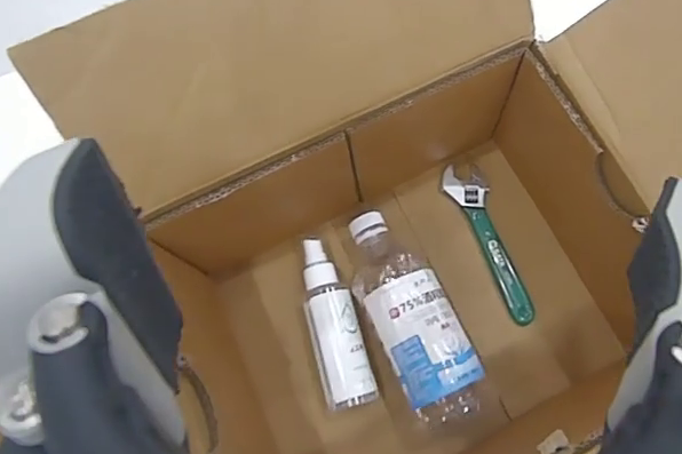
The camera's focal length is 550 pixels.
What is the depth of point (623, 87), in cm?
34.5
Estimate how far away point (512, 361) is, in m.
0.417
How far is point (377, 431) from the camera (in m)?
0.406
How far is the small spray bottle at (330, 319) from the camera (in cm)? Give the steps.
Real span ~ 12.9 cm
Edges: (307, 238), (355, 406)
Apparent span = sqrt((355 - 307)**2 + (406 - 238)**2) = 175 px
Distance from the camera = focal length * real span / apparent span = 550 * 12.9 / 175 = 40.5 cm
